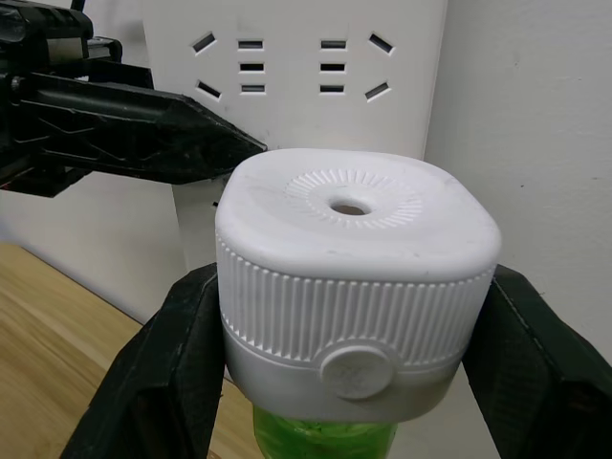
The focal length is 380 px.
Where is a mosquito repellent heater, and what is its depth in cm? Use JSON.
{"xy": [356, 288], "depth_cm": 6.1}
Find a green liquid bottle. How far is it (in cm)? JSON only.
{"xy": [326, 437], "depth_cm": 8.6}
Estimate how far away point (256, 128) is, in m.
0.12
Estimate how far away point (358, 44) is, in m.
0.11
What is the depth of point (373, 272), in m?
0.06
